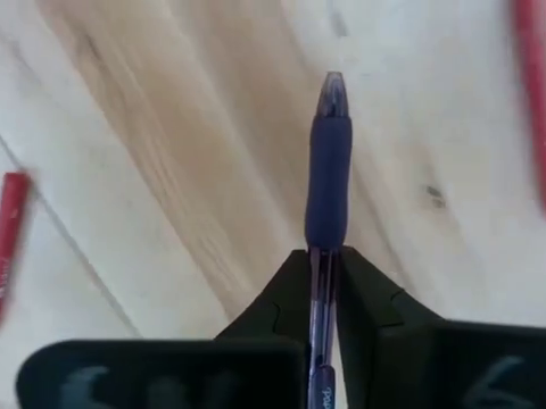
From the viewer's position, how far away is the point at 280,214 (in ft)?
0.51

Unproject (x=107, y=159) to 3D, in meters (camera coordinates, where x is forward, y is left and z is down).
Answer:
(0.153, 0.069, -0.019)

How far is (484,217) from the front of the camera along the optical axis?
0.497 feet

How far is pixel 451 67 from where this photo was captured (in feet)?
0.44

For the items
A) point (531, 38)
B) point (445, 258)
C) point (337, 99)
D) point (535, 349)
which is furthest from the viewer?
point (445, 258)

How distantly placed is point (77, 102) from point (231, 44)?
66mm

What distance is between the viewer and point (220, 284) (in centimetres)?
16.9

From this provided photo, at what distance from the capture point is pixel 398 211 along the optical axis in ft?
0.50

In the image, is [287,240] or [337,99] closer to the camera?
[337,99]

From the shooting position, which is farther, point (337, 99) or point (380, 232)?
point (380, 232)

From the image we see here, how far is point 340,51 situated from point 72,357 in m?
0.13

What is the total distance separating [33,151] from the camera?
15.4cm

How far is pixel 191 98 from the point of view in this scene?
0.471 ft

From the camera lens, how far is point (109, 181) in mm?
156

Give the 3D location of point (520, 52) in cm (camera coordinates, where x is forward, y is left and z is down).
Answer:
(13.1, -8.9, -5.5)

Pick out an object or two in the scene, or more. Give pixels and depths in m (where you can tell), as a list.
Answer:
- clear barrel [321, 264]
- pen [328, 170]: 0.093 m

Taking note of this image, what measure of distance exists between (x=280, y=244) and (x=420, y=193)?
6.2 cm

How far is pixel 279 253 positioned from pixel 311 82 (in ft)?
0.24
